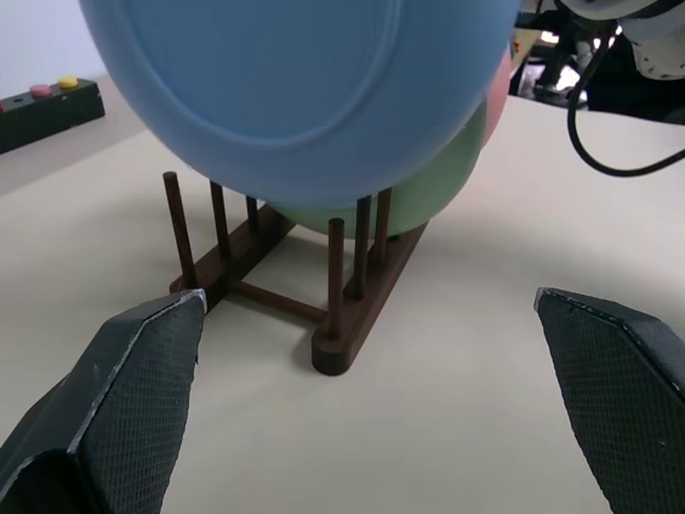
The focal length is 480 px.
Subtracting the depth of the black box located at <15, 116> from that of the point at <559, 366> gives -38.8 cm.
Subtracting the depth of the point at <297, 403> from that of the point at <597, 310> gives -16.2 cm.
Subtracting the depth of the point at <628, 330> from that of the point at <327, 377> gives 18.4 cm.
